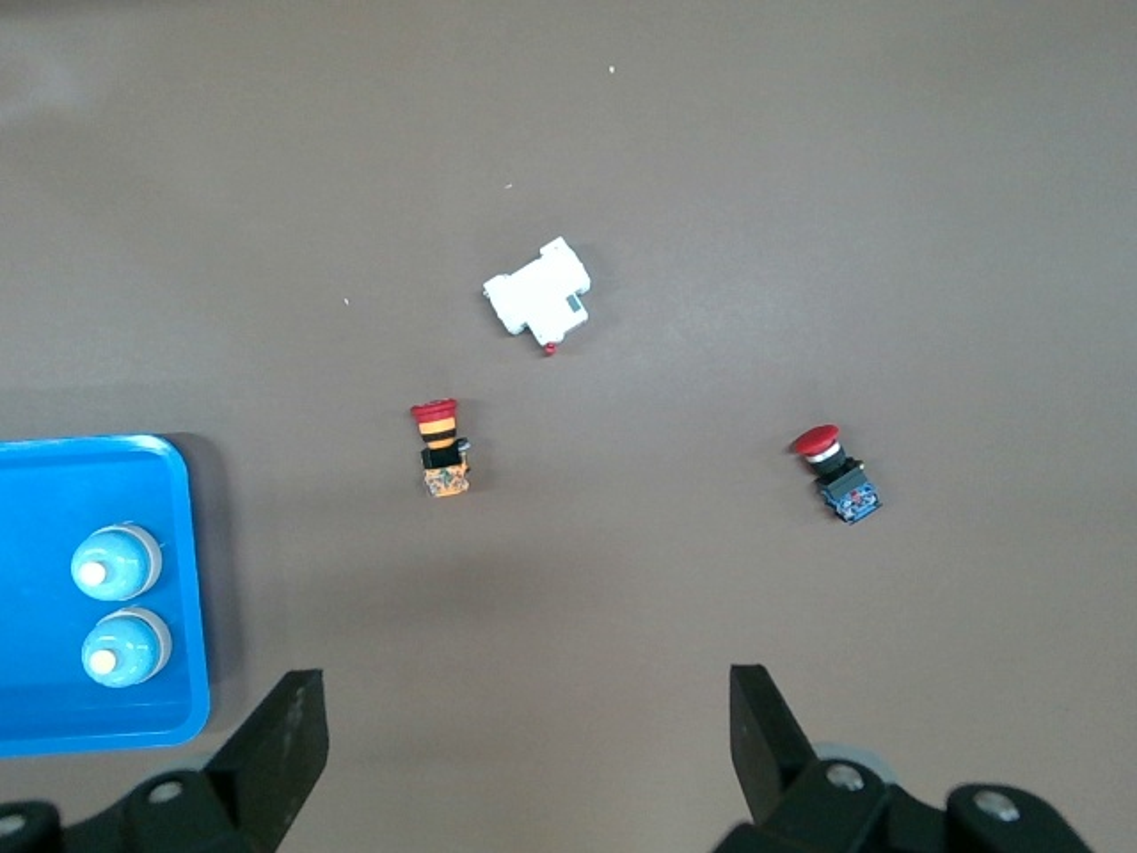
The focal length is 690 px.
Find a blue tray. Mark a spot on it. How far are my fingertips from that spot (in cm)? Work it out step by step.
Where the fingertips would meet: at (527, 679), depth: about 16.4 cm
Blue tray: at (64, 487), depth: about 58.7 cm
Forward = object depth - fingertip depth = 58.7 - 16.4 = 42.3 cm
Right of the fingertips: about -42.7 cm
Down from the fingertips: about -0.9 cm
Straight-line distance = sqrt(forward^2 + right^2 + down^2) = sqrt(42.3^2 + (-42.7)^2 + (-0.9)^2) = 60.1 cm
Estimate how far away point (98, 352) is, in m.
0.581
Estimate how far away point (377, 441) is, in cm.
58.5
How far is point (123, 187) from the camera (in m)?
0.572
